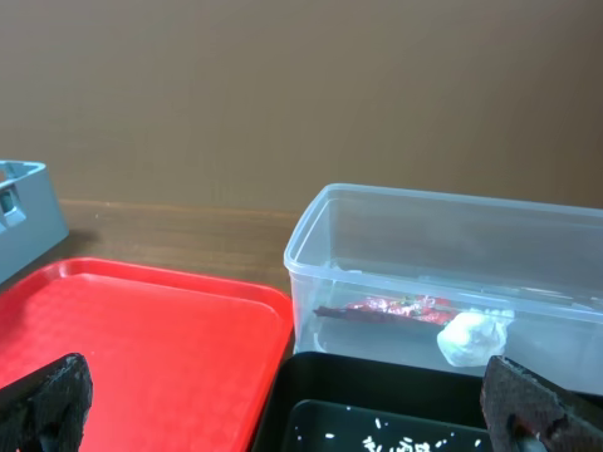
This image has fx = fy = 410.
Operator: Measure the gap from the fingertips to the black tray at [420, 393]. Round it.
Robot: About 9 in.
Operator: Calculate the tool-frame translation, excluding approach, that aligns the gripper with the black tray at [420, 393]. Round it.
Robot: 4 in to the right, 6 in down.
